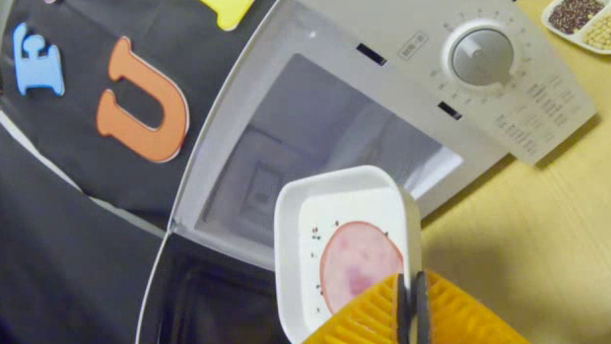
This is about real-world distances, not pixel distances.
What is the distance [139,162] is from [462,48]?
86.6cm

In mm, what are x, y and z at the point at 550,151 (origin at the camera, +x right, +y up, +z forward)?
(210, 18, 211)

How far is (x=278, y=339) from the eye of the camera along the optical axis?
0.334 meters

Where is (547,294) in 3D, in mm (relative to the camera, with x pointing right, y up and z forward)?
(164, -108, 161)

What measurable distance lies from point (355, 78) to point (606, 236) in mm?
223

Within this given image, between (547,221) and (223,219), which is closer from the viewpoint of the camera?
(547,221)

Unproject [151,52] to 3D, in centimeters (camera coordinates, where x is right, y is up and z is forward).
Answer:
(-37.9, 28.8, 61.3)

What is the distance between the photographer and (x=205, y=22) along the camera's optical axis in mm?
576

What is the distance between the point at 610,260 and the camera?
4.92 inches

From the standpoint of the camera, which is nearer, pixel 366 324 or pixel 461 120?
pixel 366 324

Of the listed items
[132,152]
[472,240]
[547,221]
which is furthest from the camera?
[132,152]

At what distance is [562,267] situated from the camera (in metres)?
0.159

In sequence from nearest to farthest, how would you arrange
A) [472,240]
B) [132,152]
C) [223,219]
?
[472,240] → [223,219] → [132,152]

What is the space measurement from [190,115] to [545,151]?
0.697 m

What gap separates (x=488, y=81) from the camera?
0.527ft

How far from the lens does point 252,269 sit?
0.354 meters

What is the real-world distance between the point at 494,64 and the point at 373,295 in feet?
0.520

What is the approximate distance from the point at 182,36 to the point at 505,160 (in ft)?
2.171

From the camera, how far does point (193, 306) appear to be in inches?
12.64

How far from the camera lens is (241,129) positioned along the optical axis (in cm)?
25.7

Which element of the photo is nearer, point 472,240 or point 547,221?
point 547,221

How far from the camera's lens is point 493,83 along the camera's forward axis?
0.161 m

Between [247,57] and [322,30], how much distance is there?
5.7cm
